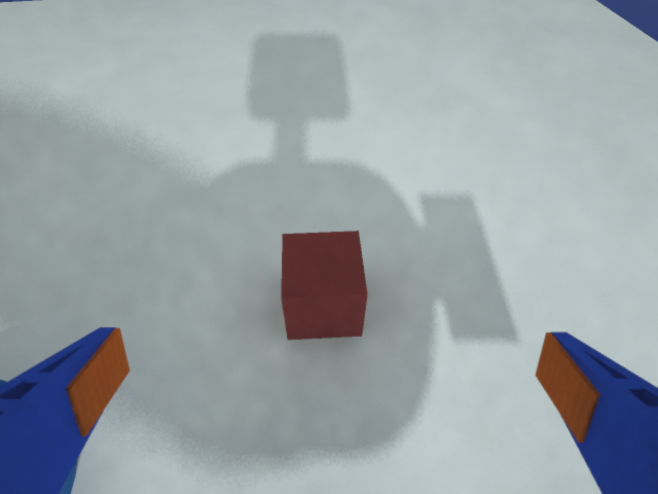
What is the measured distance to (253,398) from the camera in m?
0.14

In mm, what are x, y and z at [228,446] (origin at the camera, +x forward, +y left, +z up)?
(129, 31, -61)

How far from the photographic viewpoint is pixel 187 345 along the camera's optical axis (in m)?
0.15

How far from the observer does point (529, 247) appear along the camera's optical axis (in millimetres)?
181

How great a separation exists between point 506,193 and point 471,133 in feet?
0.17

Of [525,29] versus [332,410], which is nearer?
[332,410]

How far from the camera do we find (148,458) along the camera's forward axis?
12.7 cm

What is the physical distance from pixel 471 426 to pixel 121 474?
0.11 metres

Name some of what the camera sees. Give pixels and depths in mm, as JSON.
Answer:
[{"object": "block", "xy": [323, 285], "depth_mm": 135}]

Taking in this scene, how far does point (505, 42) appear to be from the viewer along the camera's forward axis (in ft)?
1.01

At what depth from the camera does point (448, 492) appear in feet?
0.40

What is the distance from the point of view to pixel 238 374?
5.67 inches

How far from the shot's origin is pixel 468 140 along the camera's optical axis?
231 mm

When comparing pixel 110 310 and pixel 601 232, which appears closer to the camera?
pixel 110 310

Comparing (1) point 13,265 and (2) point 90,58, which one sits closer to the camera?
(1) point 13,265

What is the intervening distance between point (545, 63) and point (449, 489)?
0.28 metres

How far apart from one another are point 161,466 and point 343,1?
36.8cm

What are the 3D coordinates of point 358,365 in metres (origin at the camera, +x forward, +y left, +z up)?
(0.146, -0.010, -0.041)
